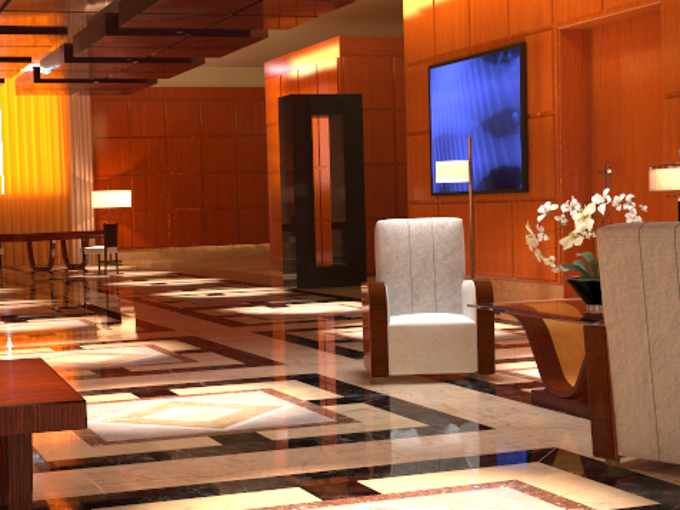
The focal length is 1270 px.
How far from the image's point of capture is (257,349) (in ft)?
31.2

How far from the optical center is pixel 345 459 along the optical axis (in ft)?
17.4

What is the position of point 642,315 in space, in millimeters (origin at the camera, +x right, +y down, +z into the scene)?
(1125, 226, 4831)

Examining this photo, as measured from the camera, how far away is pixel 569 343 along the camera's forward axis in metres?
6.77

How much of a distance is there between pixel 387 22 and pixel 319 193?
164 inches

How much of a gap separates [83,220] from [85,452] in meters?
21.5

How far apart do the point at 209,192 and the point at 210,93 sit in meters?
2.16

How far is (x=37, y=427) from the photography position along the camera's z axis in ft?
11.5

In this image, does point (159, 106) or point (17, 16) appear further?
point (159, 106)

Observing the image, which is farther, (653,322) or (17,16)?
(17,16)

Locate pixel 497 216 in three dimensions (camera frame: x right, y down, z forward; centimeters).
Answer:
(161, -39, 1313)

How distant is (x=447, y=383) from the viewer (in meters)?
7.48

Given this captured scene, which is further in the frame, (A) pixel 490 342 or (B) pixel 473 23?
(B) pixel 473 23

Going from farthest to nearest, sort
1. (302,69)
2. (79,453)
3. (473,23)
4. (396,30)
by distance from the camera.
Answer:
1. (396,30)
2. (302,69)
3. (473,23)
4. (79,453)

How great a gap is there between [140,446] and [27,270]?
1886 cm

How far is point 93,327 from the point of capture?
11602mm

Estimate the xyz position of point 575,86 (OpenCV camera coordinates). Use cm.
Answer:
(219, -158, 1212)

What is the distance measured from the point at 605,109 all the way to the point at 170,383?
5.90 metres

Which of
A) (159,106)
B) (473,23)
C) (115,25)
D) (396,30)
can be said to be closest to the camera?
(473,23)

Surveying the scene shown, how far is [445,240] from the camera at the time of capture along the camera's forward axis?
26.1ft

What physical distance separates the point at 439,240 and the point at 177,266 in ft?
53.6

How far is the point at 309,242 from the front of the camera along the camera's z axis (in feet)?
53.6

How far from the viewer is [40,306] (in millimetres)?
14475
